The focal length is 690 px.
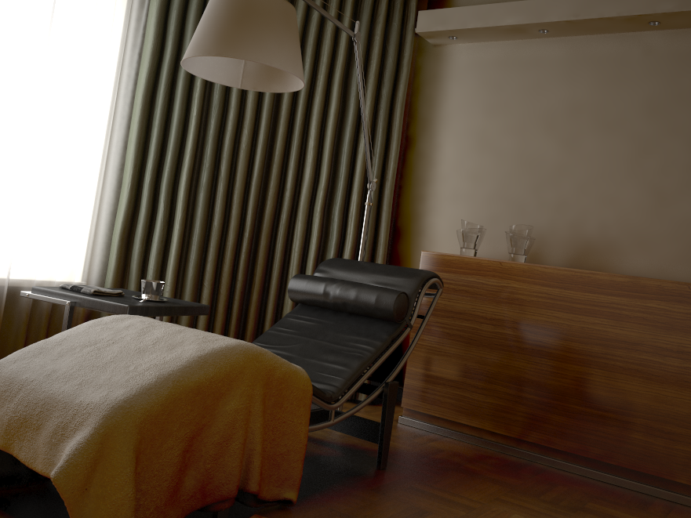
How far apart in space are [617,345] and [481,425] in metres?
0.75

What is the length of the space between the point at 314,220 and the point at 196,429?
2154 mm

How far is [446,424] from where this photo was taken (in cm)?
349

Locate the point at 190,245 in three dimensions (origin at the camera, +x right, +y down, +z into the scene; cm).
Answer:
(-84, -7, 380)

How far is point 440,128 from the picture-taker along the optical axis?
161 inches

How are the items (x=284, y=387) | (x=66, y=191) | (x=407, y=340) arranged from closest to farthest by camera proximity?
(x=284, y=387)
(x=66, y=191)
(x=407, y=340)

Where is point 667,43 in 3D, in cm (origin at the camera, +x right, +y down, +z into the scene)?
(163, -109, 341)

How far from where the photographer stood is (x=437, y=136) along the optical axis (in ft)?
13.5

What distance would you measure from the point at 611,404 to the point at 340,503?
1.37m

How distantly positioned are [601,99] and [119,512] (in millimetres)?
3021

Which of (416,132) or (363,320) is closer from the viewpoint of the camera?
(363,320)

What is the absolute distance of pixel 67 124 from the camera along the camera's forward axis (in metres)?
3.53

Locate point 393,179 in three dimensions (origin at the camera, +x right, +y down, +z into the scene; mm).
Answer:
(278, -461, 3999)

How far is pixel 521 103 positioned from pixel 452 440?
185cm

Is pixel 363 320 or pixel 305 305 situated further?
pixel 305 305

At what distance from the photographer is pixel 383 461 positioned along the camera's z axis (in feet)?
9.15

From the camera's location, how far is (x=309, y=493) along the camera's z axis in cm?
240

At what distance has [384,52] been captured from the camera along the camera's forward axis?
4.03 m

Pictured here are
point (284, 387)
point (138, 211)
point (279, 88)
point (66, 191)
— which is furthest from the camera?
point (138, 211)

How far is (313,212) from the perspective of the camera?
3.99 meters

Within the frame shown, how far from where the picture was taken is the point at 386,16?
157 inches

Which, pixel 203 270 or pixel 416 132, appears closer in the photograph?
pixel 203 270

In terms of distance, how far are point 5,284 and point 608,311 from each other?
2795 millimetres
